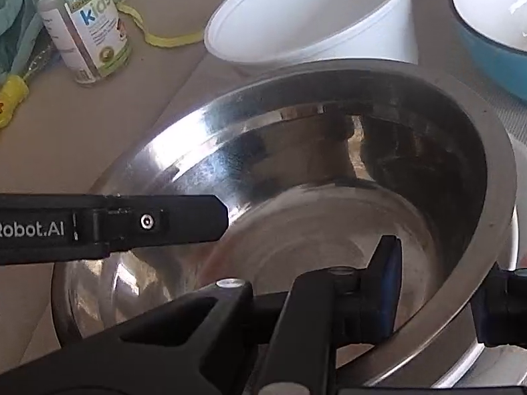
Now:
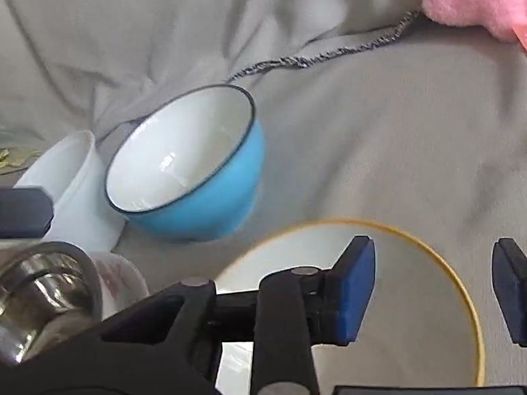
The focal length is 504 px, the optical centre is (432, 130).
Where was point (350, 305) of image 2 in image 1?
on the gripper
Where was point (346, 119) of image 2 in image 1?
out of view
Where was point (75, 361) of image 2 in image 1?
on the gripper
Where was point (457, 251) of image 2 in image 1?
out of view
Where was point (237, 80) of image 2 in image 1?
out of view
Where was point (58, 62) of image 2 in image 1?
out of view
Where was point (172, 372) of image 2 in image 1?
on the gripper
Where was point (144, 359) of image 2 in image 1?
on the gripper
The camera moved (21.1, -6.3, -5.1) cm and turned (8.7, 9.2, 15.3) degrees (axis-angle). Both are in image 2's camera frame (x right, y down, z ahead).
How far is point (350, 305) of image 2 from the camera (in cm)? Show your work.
In image 1: it moves with the camera, so can't triangulate
Depth ≈ 9.4 cm
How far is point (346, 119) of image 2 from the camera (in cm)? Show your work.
In image 1: out of view, so can't triangulate
Depth ≈ 43.2 cm
